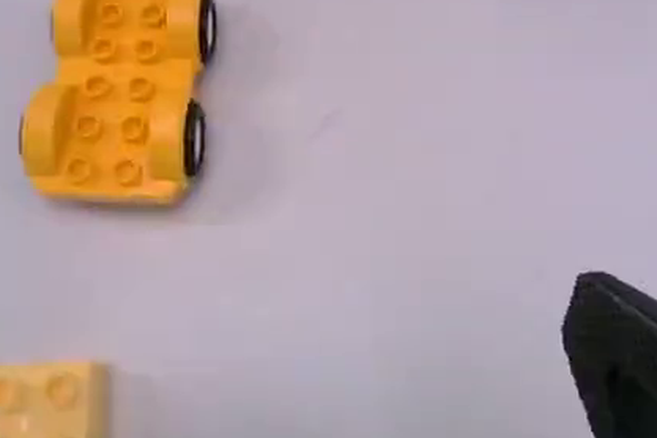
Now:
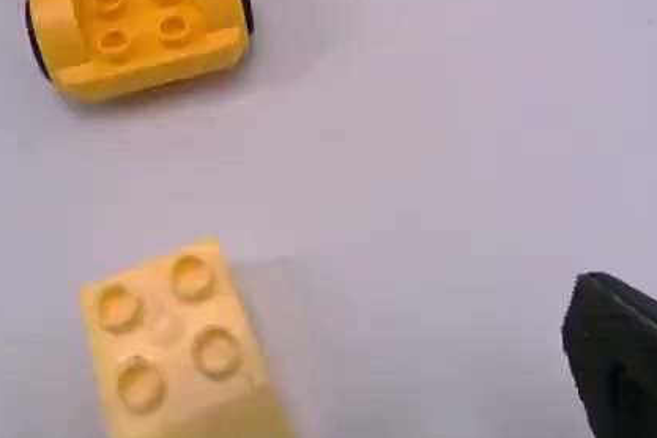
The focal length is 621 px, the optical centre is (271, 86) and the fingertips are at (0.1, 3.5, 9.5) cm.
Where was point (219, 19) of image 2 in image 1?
[160, 172]
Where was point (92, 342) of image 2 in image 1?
out of view
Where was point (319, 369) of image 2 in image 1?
out of view
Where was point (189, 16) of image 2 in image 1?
[139, 163]
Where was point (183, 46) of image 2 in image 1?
[128, 187]
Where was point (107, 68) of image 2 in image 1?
[70, 186]
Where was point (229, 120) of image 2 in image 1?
[159, 244]
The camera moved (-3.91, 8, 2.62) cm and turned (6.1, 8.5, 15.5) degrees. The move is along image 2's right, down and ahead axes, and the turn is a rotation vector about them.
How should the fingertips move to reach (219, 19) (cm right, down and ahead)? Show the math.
Same point in image 1: (160, 172)
Lens distortion: small
With the camera's turn undone = (160, 172) rotated by (-6.1, -8.5, -15.5) degrees = (97, 286)
Disparity in y = 286 - 19 = 267 px
Pixels from centre = 286 - 86 = 200 px
Depth = (focal length * move down - pixels from centre * move ahead) / disparity = (621 * 8 - 200 * 2.62) / 267 = (4968 - 524) / 267 = 4444 / 267 = 16.6 cm
Right of the camera = (x - centre x) * depth / focal length = (219 - 271) * 16.6 / 621 = -1.4 cm
Down from the camera = (y - centre y) * depth / focal length = (19 - 86) * 16.6 / 621 = -1.8 cm
From the fingertips = (right, down, depth) - fingertips = (-1.4, -1.8, 16.6) - (0.1, 3.5, 9.5) = (-1.5, -5.3, 7.1) cm
Between the fingers? no
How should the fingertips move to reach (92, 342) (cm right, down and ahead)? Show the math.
Same point in image 1: out of view, so can't triangulate
Depth by eye ~ 12.2 cm
Right of the camera = (x - centre x) * depth / focal length = (92 - 271) * 12.2 / 621 = -3.5 cm
Down from the camera = (y - centre y) * depth / focal length = (342 - 86) * 12.2 / 621 = 5.0 cm
From the fingertips = (right, down, depth) - fingertips = (-3.5, 5.0, 12.2) - (0.1, 3.5, 9.5) = (-3.6, 1.5, 2.7) cm
Between the fingers? no
